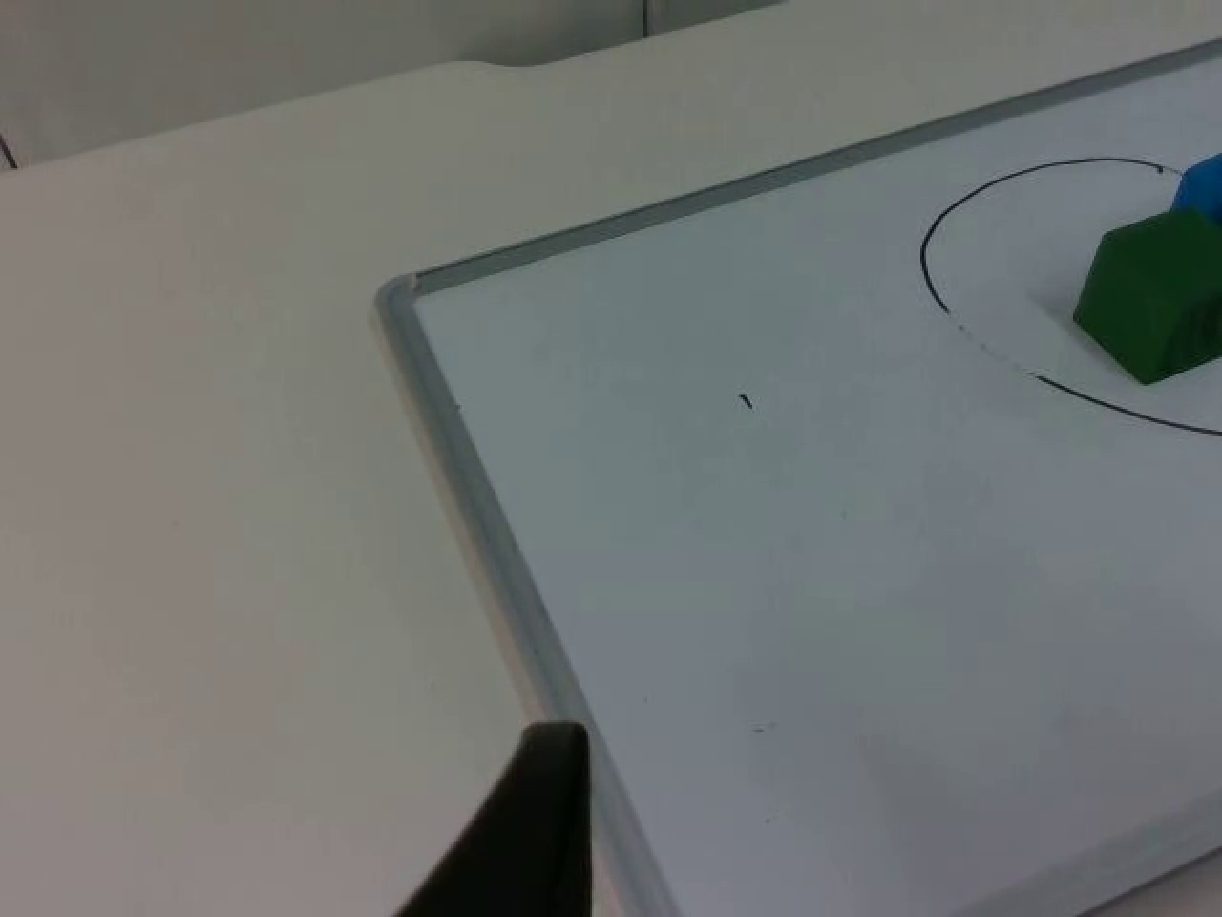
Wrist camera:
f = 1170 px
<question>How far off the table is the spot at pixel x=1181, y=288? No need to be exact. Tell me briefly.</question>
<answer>Its height is 5cm.</answer>
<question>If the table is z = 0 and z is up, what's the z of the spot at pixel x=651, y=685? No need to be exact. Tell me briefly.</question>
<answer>Its height is 0cm.</answer>
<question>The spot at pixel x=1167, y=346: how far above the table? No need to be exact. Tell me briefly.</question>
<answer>Its height is 3cm.</answer>
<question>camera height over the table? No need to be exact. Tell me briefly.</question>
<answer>It's 37cm up.</answer>
